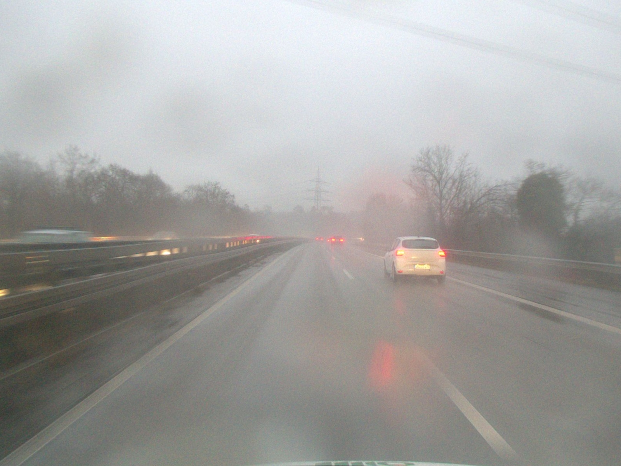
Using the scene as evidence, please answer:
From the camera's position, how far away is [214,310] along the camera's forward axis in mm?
12412

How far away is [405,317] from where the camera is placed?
1909 cm

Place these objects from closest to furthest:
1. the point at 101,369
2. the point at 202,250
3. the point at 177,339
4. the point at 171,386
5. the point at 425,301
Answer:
the point at 171,386 < the point at 101,369 < the point at 177,339 < the point at 425,301 < the point at 202,250

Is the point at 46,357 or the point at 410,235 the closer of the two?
the point at 46,357

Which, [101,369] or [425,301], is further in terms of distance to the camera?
[425,301]

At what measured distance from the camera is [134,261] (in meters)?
12.6

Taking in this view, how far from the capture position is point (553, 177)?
3577 centimetres

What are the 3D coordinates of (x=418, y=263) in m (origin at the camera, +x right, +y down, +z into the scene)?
(3.33, 0.88, 19.26)

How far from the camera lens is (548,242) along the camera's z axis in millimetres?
35475

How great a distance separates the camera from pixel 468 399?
592 centimetres

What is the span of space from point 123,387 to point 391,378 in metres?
2.80

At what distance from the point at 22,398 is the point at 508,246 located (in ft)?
150

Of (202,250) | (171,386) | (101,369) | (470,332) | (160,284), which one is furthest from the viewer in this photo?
(202,250)

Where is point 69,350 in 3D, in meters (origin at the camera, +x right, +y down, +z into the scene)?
(-2.87, 1.33, 7.59)

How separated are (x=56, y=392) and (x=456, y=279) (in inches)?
585

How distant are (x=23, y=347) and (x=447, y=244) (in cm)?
1426

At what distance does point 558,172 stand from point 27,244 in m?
31.5

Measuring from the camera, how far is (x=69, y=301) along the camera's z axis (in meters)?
8.03

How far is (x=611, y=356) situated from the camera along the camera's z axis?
7.88 m

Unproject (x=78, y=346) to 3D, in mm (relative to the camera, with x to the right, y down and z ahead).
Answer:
(-2932, 1370, 8068)

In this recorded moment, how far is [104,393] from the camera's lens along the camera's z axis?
600cm

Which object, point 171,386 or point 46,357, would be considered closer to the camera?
point 171,386

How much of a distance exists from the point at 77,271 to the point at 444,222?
11.2 m
